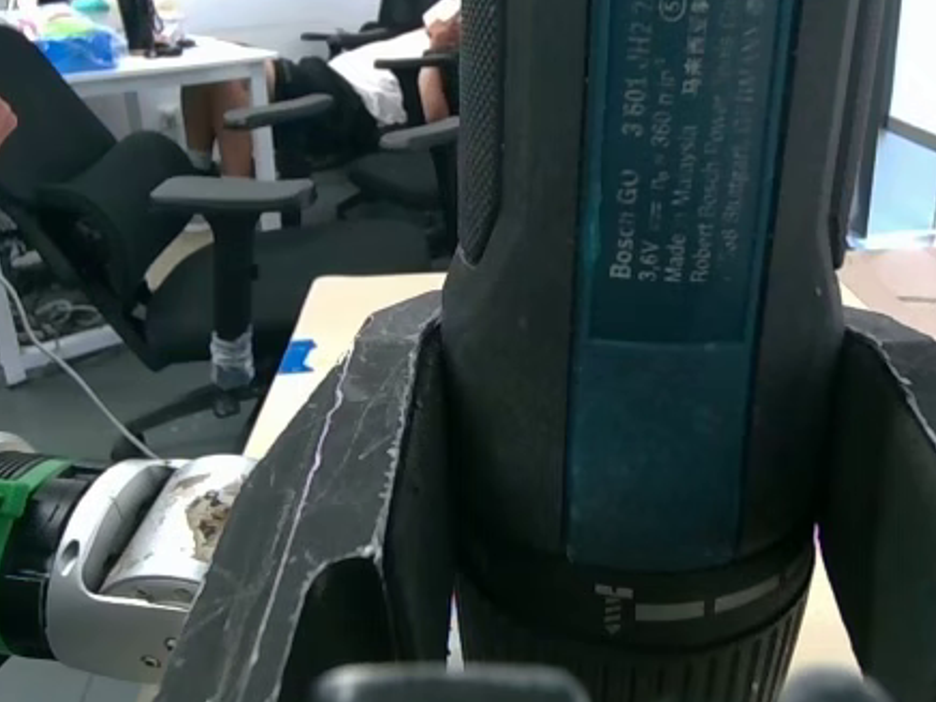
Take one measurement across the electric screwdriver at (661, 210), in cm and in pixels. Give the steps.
Real span ≈ 3.0 cm
Edges: (462, 190), (829, 228)
Apparent span = √((829 − 462)² + (228 − 190)²) = 369 px
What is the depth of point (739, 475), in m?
0.07
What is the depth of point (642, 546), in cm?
7.3
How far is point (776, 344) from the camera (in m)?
0.07
